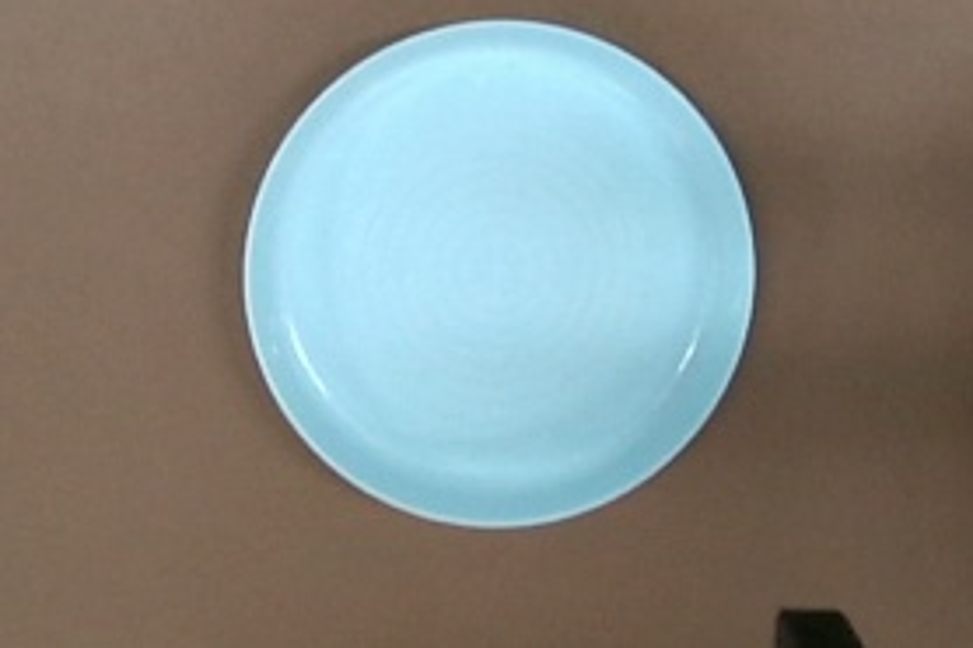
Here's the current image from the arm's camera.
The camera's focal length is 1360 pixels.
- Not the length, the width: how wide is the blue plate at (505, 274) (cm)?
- 18.7 cm
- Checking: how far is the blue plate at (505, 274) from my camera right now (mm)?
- 508 mm
